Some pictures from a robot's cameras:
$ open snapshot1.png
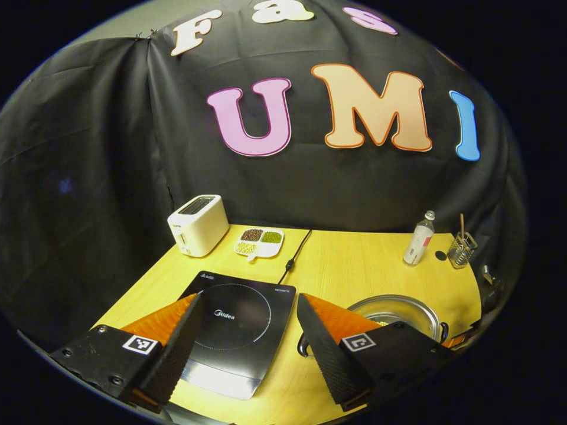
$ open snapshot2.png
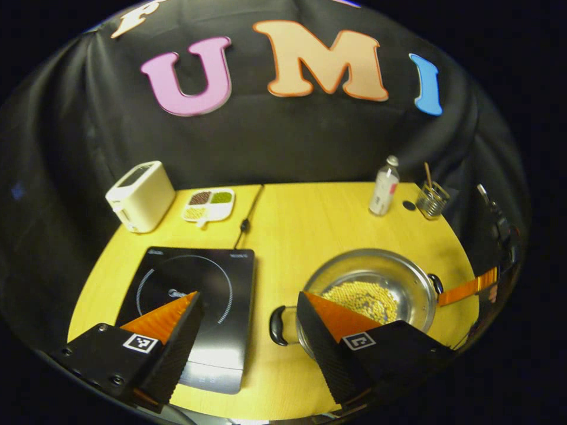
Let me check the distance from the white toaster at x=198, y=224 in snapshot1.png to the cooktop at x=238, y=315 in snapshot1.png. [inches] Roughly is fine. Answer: ~12 inches
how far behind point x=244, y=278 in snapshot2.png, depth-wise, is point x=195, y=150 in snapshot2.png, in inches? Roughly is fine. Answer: 7 inches, approximately.
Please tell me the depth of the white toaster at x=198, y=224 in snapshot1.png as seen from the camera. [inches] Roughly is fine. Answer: The depth is 19 inches.
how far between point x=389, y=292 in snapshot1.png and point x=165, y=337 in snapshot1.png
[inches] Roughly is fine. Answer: ~20 inches
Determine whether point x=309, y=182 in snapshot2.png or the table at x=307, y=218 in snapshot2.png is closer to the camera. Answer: The table at x=307, y=218 in snapshot2.png is nearer.
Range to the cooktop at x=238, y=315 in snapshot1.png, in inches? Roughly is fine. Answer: Depth: 12 inches.
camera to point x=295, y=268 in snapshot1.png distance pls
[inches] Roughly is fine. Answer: 19 inches.
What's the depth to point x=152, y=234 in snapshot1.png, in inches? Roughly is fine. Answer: The depth is 26 inches.
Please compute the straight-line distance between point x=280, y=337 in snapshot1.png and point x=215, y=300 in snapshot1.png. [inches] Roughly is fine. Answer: Around 6 inches, point to point.
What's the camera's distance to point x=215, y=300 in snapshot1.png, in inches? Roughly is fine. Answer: Somewhere near 13 inches.
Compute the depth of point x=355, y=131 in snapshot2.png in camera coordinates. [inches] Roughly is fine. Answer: I'd say 18 inches.
